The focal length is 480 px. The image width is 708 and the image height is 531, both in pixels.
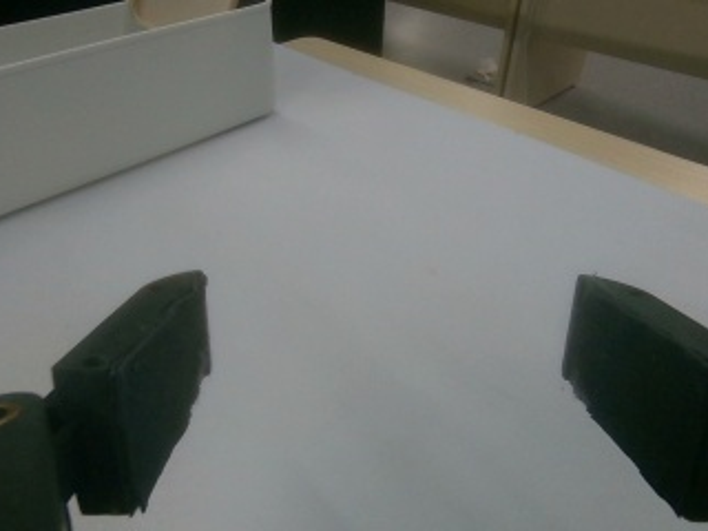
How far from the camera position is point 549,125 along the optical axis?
458mm

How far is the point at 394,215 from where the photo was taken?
32.3 centimetres

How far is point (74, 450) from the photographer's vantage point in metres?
0.064

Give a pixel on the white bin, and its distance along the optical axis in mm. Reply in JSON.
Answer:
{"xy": [85, 109], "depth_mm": 321}

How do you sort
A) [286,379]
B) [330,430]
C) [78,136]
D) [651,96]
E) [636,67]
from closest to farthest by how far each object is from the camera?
1. [330,430]
2. [286,379]
3. [78,136]
4. [651,96]
5. [636,67]

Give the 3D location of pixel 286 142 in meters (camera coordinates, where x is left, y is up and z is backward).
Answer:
(0.056, 0.102, -0.399)

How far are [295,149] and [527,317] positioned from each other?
0.755 ft

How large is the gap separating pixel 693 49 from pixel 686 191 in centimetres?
131.7

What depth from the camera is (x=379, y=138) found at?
1.323 feet

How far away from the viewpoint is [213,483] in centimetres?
19.1

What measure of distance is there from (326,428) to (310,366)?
3.4 cm

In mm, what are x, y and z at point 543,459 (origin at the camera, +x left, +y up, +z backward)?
(-77, -79, -196)

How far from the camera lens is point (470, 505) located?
0.602ft

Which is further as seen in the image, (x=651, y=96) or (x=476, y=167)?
(x=651, y=96)

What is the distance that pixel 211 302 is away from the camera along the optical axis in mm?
267

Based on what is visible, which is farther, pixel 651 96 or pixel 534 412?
pixel 651 96

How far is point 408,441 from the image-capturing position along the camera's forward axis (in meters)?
0.204

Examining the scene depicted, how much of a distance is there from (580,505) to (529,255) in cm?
14.7
